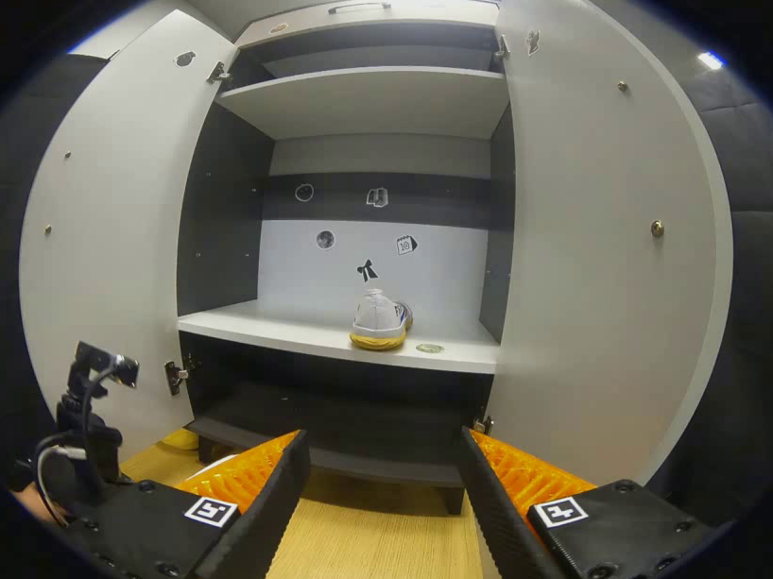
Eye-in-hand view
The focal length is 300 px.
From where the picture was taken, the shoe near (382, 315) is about 35.2 centimetres away.
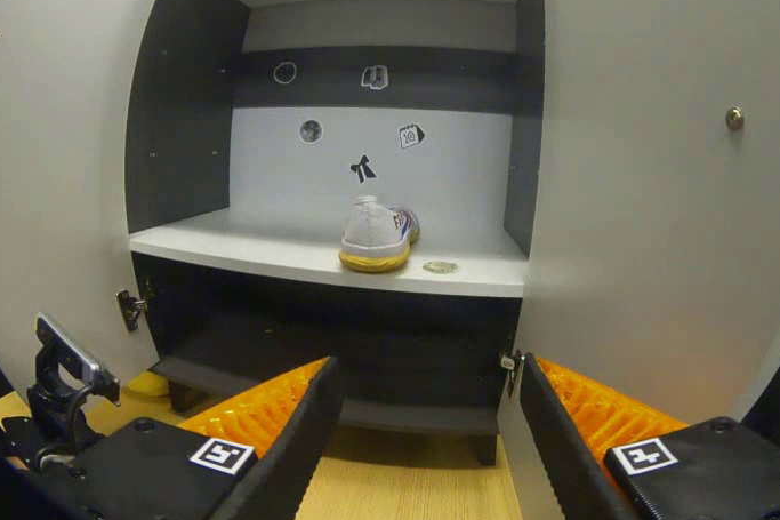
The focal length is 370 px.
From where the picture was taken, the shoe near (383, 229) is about 33.5 centimetres away.
